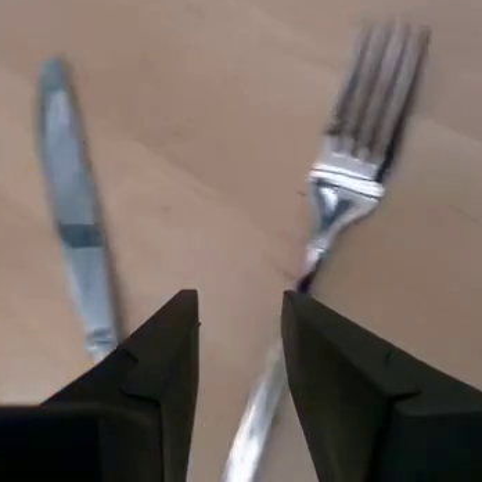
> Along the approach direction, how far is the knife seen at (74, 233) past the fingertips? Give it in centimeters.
6.4cm
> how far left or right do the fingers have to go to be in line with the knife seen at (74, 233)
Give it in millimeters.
left by 60mm
